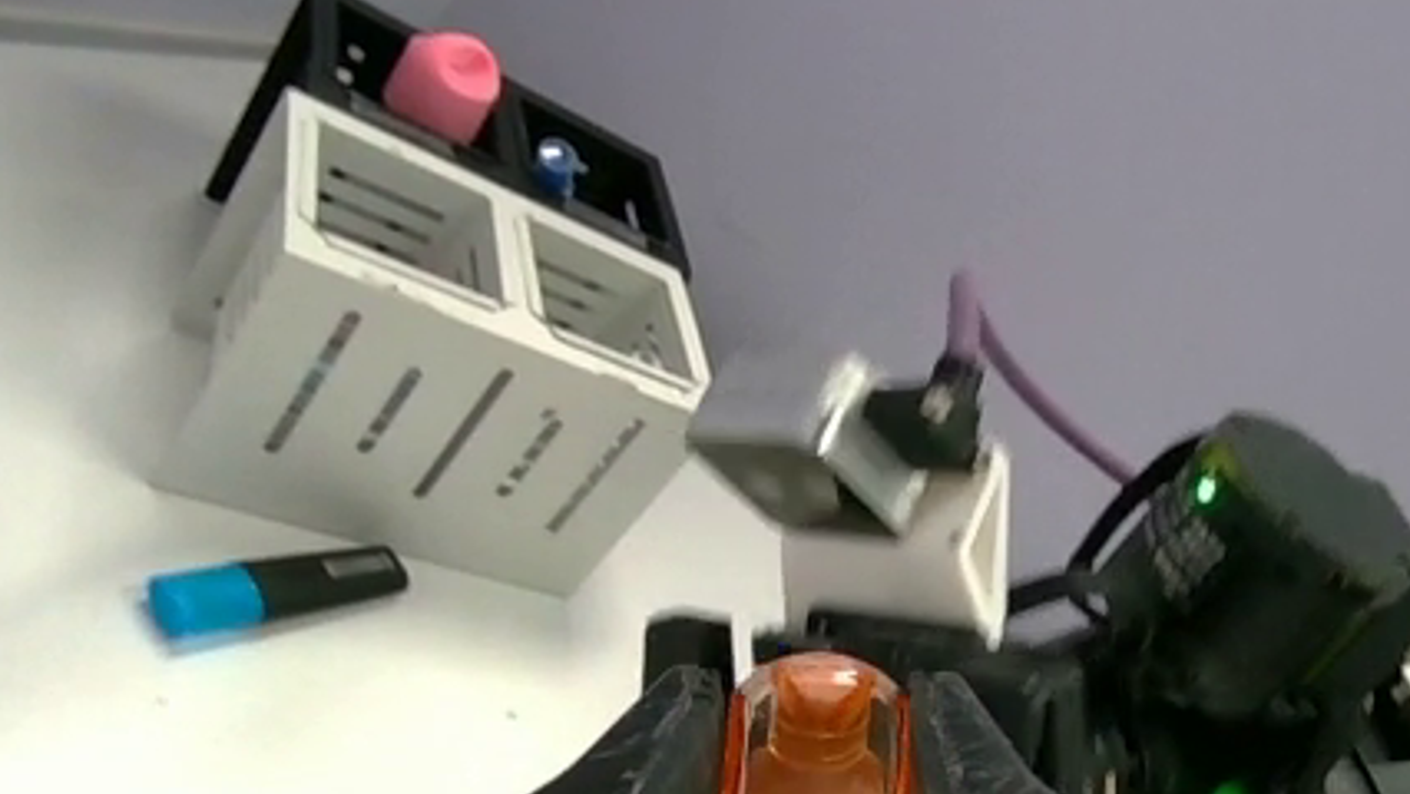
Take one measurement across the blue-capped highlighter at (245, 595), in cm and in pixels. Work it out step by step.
Actual size ≈ 10.1 cm
Edge pixels: (150, 612), (404, 569)
Apparent size = √((404 − 150)² + (612 − 569)²) = 258 px
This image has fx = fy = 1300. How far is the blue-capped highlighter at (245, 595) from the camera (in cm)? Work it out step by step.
Distance = focal length × actual size ÷ apparent size = 1300 × 10.1 ÷ 258 = 50.9 cm
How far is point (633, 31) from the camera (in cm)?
84.3
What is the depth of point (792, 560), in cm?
30.8
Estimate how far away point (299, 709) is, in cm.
47.8
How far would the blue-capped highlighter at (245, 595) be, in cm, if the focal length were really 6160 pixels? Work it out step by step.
Distance = focal length × actual size ÷ apparent size = 6160 × 10.1 ÷ 258 = 241.1 cm
